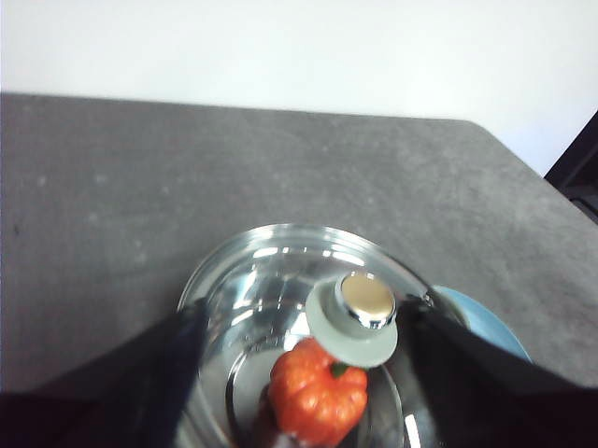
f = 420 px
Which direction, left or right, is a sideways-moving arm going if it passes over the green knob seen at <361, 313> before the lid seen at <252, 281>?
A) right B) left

B)

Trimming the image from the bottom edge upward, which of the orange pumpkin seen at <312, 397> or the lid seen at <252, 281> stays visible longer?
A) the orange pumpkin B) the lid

B)

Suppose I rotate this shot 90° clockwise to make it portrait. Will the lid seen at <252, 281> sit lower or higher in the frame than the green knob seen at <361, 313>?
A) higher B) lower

A)

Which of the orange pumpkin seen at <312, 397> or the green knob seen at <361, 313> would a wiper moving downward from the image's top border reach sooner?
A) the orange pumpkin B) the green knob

B)

